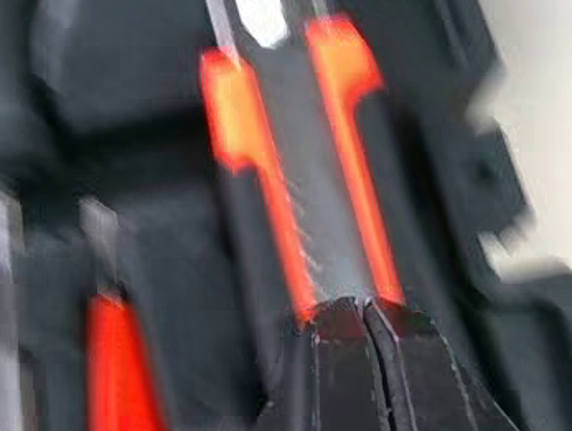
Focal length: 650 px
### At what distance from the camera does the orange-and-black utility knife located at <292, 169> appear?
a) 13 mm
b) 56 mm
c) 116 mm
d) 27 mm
c)

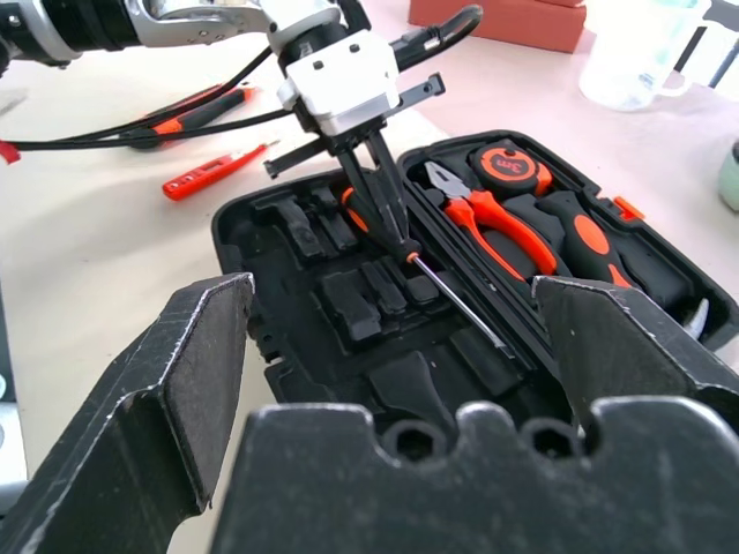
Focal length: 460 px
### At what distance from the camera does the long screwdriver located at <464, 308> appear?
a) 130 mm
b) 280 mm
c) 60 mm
b)

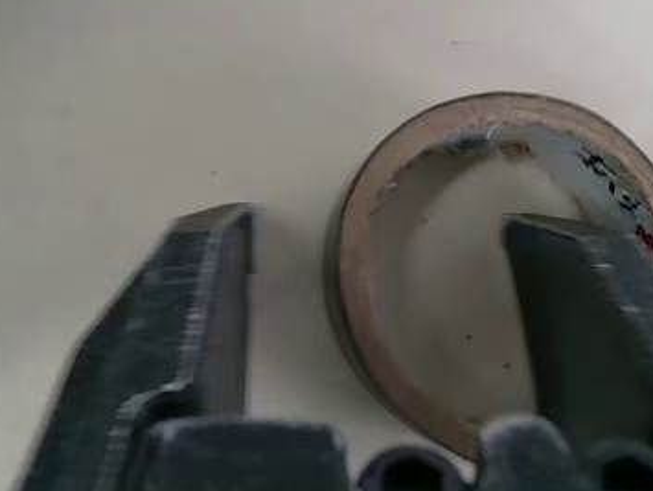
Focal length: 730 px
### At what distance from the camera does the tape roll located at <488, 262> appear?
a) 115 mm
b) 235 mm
a)

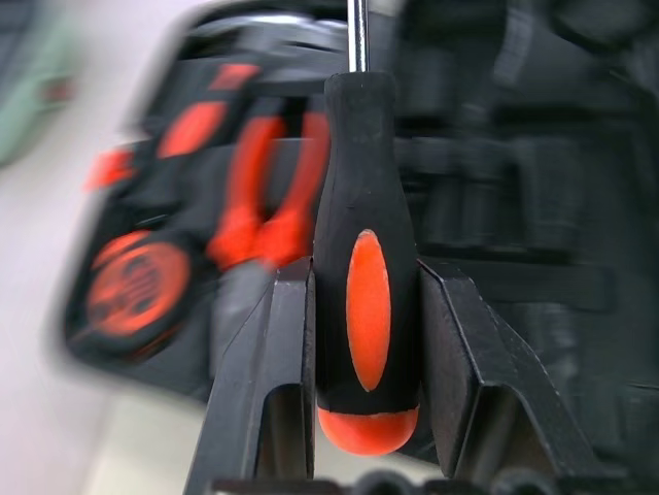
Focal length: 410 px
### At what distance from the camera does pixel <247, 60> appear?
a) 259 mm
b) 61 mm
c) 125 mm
a)

